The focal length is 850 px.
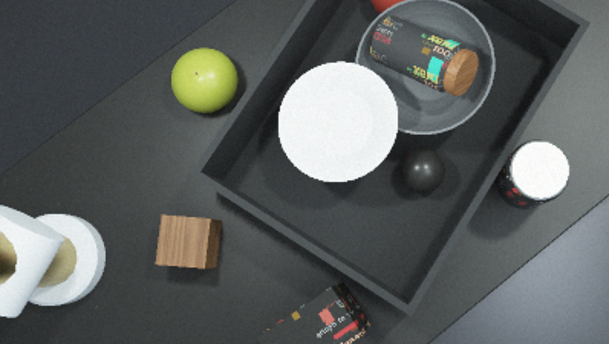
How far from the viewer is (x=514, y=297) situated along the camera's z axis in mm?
1700

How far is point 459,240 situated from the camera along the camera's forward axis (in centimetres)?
106.9

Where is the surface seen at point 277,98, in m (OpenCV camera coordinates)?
(-0.034, -0.096, 1.113)

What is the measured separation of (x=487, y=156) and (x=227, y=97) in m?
0.339

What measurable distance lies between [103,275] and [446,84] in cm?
50.1

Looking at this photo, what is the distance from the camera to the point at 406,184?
1045 mm

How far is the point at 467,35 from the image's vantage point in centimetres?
101.8

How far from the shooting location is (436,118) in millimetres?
1024

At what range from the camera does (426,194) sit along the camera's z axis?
3.535 ft

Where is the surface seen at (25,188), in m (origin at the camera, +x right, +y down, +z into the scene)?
(-0.354, 0.020, 1.150)

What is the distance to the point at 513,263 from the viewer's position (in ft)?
3.470

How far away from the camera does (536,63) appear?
3.526ft

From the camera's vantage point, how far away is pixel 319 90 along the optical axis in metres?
1.019

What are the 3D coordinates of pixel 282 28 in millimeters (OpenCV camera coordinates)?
(-29, -191, 1127)

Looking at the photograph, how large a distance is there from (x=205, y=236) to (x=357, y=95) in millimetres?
249
